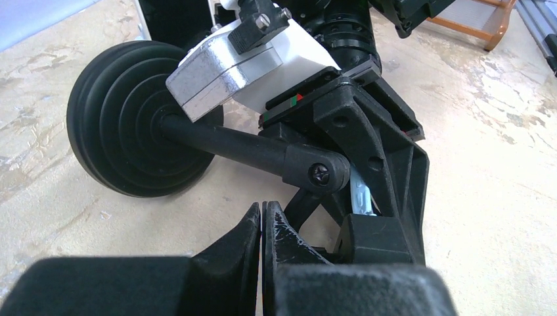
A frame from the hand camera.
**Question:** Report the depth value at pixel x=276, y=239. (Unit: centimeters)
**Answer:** 9.5cm

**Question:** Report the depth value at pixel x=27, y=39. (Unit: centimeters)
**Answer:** 35.4cm

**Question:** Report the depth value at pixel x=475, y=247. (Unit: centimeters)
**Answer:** 23.0cm

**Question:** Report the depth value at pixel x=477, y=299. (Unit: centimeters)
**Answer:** 20.4cm

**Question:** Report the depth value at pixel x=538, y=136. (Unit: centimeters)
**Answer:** 32.8cm

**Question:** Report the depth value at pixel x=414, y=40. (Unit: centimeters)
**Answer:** 45.2cm

